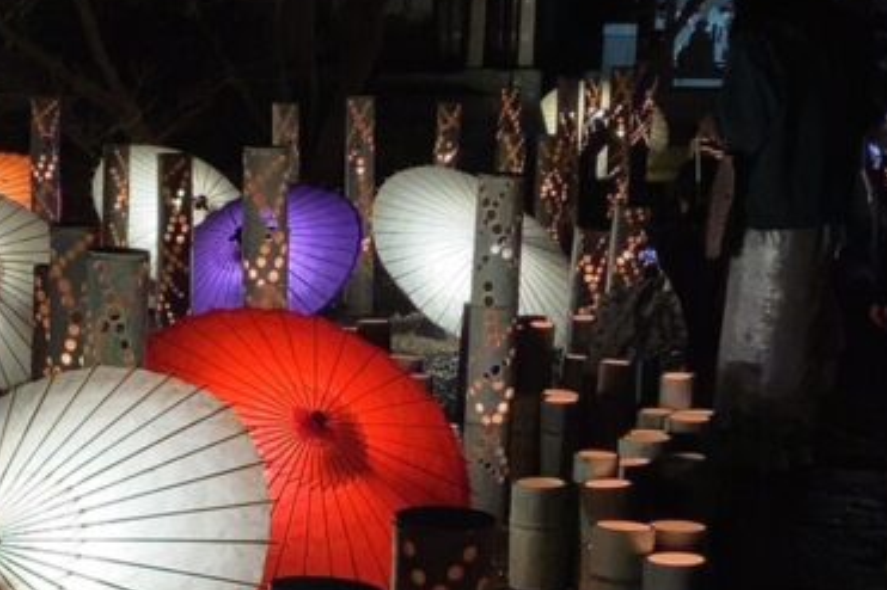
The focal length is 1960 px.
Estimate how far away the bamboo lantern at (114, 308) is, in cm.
503.9
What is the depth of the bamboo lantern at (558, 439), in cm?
602.0
